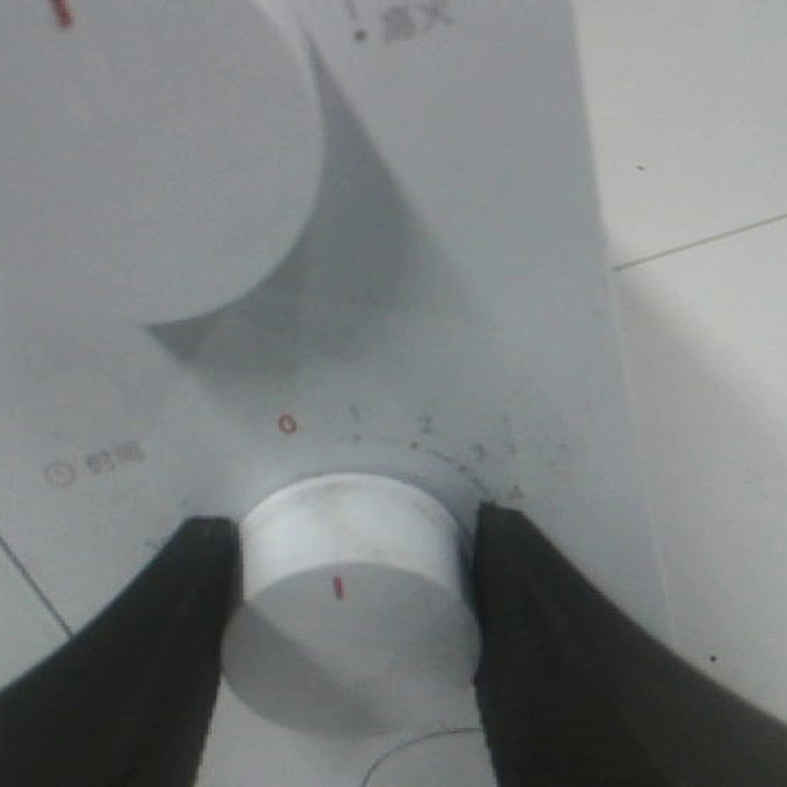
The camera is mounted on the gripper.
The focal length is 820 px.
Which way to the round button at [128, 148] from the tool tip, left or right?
left
